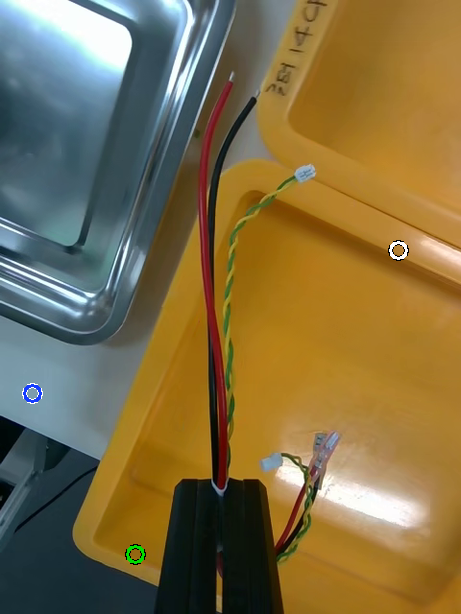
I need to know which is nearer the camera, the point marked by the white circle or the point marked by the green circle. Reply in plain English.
That's the point marked by the white circle.

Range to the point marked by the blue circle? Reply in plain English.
Depth: 32.3 centimetres.

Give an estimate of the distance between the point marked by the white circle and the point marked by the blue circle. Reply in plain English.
Somewhere around 30.3 centimetres.

